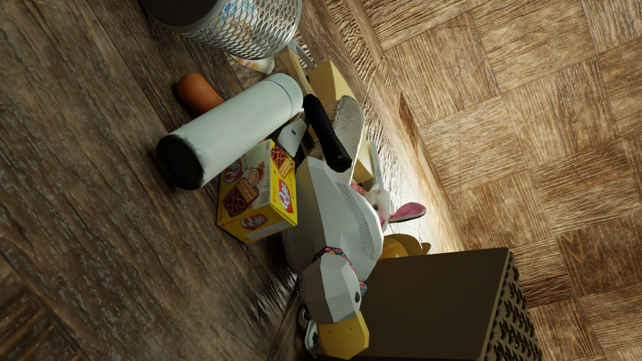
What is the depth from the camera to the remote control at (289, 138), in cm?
86.6
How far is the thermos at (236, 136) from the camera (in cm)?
56.8
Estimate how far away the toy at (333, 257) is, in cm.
62.5
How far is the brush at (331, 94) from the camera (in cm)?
105.6
